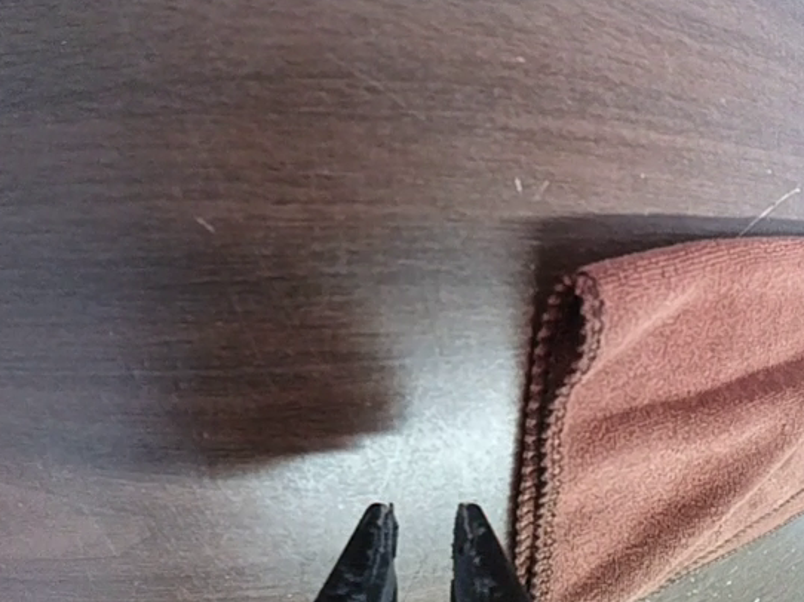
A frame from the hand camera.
Operator: tool tip to the towel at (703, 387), distance please
Robot: I estimate 101 millimeters.
